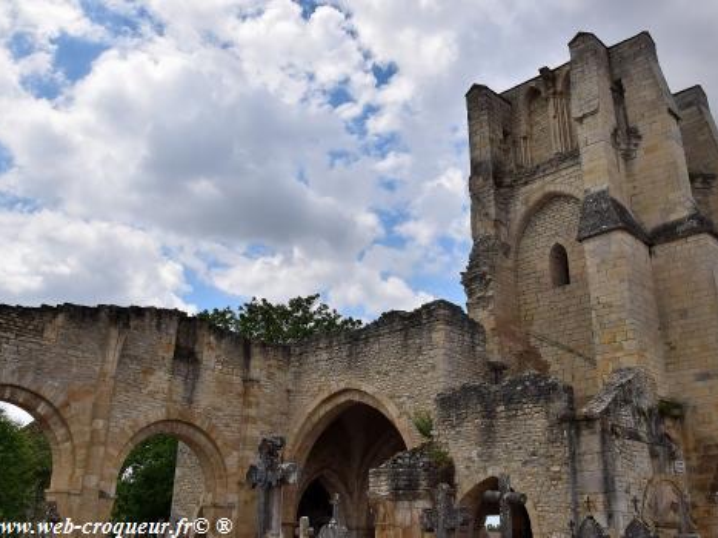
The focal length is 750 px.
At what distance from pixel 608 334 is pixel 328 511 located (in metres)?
8.36

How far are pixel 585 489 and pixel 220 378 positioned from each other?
23.9ft

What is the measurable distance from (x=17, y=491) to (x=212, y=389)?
28.9 feet

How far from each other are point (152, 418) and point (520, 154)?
9.85 meters

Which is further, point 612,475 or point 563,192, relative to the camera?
point 563,192

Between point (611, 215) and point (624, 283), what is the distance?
4.40 feet

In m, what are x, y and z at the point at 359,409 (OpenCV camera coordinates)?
(0.00, 3.02, 16.10)

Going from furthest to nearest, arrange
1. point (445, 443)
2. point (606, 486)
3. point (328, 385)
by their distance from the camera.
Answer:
point (328, 385) > point (445, 443) > point (606, 486)

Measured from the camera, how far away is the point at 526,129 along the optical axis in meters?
17.3

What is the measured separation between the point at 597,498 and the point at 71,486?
7845mm

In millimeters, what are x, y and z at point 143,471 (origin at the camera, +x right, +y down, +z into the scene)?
(-6655, 6250, 22979)

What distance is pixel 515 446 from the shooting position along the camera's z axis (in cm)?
1060

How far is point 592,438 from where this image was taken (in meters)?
9.75

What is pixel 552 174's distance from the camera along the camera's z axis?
1599 centimetres

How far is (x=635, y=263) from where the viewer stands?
13.1 m

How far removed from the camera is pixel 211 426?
1387 centimetres

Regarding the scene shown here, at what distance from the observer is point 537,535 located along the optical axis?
9.96 metres

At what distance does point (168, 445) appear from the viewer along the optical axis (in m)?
23.0

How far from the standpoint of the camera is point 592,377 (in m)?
14.3

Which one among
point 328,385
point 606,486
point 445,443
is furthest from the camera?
point 328,385

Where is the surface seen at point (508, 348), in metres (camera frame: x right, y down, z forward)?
(3.00, 1.60, 15.19)

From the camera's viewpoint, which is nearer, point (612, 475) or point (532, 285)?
point (612, 475)
